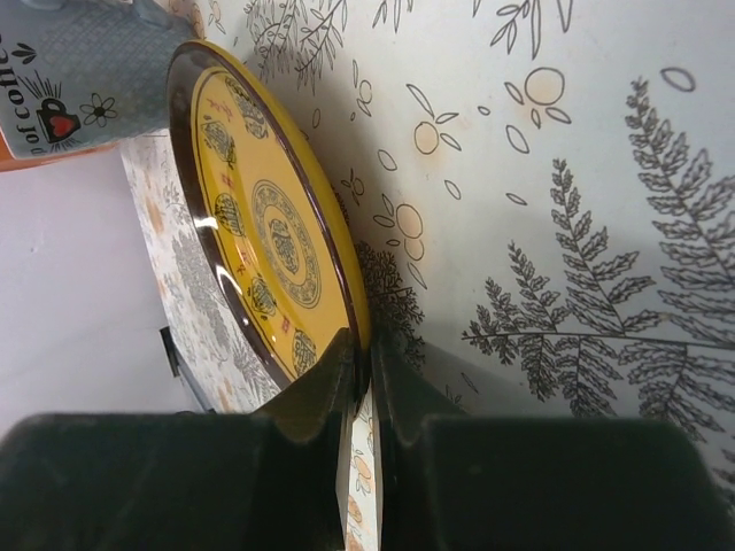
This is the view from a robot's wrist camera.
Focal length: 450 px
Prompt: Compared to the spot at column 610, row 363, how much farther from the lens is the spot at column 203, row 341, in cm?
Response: 36.8

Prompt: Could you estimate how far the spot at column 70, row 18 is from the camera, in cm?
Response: 17.9

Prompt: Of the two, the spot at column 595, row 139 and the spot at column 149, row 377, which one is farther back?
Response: spot at column 149, row 377

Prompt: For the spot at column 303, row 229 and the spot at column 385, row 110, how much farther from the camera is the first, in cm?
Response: 4.1

